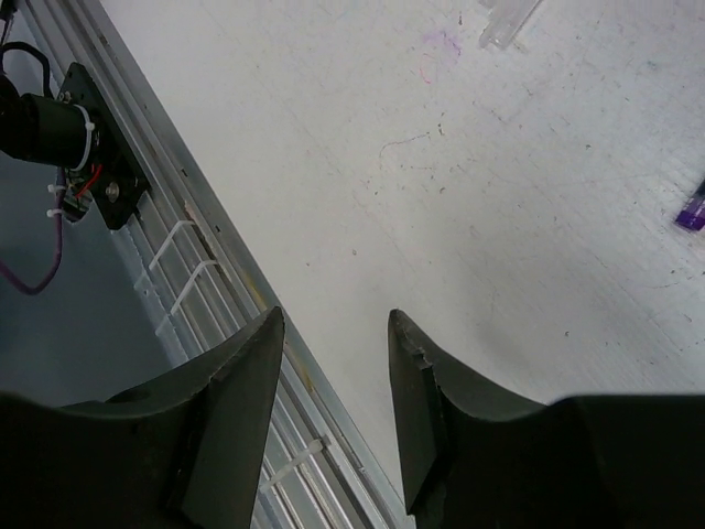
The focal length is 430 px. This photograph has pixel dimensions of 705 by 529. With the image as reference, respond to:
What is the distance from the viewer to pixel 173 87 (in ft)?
1.225

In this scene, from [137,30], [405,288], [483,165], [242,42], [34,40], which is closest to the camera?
[483,165]

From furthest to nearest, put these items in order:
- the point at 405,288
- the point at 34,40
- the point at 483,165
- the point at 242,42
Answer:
the point at 34,40
the point at 242,42
the point at 405,288
the point at 483,165

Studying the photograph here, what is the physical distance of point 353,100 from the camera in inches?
10.51

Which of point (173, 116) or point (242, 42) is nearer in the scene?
point (242, 42)

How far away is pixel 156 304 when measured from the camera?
0.386 meters

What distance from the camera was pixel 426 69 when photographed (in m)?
0.239

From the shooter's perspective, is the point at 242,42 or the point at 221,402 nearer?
the point at 221,402

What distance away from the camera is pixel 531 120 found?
208mm

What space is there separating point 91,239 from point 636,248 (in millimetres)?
484

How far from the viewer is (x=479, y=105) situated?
22.2 cm

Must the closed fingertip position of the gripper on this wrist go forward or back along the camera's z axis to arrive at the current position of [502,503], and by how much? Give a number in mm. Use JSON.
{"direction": "back", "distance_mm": 100}

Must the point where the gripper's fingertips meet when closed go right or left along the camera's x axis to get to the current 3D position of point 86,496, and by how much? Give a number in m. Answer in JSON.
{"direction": "left", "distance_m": 0.023}

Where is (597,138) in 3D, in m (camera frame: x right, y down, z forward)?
(0.110, -0.060, 0.192)

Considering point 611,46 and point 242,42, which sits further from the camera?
point 242,42

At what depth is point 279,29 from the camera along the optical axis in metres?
0.302

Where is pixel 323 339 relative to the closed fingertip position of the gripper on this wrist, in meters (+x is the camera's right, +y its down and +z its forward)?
(-0.013, 0.028, 0.131)

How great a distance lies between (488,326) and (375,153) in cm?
12.0

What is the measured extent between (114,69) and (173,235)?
0.208m

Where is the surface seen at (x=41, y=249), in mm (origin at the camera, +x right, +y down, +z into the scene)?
(-382, -26, 522)

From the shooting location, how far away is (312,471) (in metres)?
0.290

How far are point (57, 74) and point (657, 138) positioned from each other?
0.611 m

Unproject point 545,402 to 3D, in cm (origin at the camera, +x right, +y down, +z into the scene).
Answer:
(9.2, 6.3, 20.5)

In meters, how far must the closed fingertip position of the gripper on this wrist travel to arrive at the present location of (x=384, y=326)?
0.109

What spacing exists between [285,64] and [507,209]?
18.7 cm

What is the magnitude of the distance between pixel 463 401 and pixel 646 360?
15.4cm

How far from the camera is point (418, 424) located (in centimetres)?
8.5
